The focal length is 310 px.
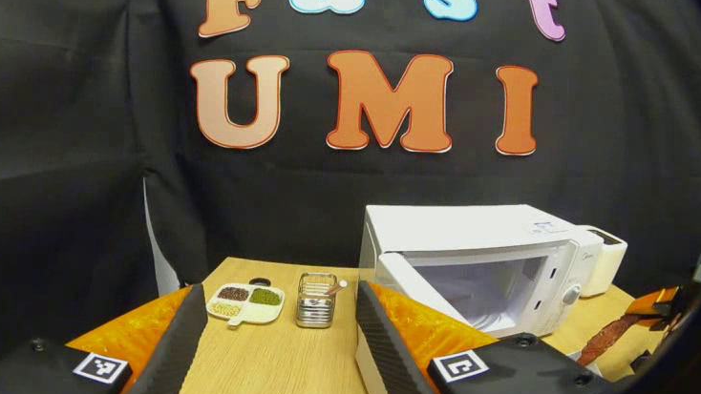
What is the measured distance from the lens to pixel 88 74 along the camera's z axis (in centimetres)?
60.1

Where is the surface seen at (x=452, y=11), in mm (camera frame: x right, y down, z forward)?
(371, -637, 775)

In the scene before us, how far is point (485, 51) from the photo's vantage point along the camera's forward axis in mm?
804

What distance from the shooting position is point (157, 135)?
872 millimetres

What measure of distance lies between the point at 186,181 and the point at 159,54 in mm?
542

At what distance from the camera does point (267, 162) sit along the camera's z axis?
875mm

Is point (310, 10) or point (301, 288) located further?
point (310, 10)

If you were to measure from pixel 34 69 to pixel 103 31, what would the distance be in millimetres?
364

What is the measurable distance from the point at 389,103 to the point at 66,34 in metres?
1.017

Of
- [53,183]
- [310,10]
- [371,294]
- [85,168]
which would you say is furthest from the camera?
[310,10]

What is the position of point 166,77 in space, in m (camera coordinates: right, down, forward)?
(-0.626, -0.469, 0.842)

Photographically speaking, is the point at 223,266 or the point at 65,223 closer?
the point at 65,223

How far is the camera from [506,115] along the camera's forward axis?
2.786 ft

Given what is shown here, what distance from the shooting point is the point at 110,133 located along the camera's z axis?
724mm

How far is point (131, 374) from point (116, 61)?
1.148m

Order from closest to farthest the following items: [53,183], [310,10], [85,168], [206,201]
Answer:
[53,183] → [85,168] → [310,10] → [206,201]

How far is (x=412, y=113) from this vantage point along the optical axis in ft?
2.736

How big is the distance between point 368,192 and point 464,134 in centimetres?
35.1

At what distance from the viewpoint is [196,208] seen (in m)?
0.993

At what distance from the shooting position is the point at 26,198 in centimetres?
40.2

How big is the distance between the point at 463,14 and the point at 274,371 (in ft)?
3.789

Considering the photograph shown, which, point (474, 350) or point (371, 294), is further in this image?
point (371, 294)

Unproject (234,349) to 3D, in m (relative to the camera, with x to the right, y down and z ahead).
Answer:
(-0.190, 0.330, 0.472)
